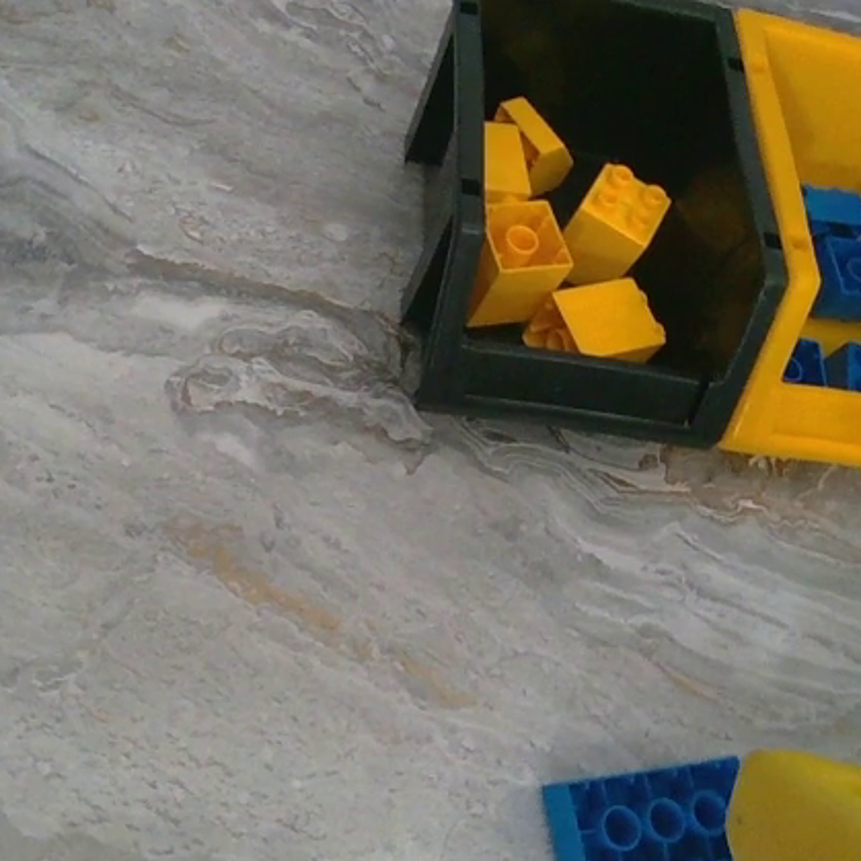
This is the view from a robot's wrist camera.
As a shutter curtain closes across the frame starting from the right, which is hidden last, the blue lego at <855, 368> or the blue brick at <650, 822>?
the blue brick
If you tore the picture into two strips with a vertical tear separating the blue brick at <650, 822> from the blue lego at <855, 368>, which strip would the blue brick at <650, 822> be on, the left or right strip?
left
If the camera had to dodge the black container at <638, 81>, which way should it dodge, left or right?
left
